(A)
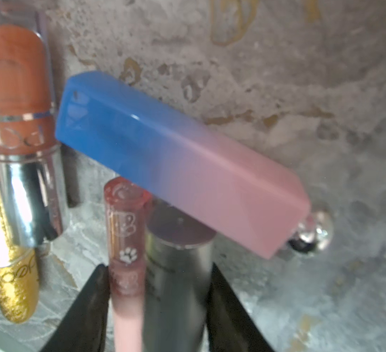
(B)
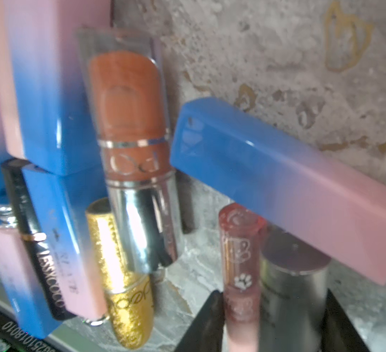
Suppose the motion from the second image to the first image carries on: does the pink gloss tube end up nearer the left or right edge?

Left.

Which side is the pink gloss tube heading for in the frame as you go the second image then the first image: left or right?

Left.

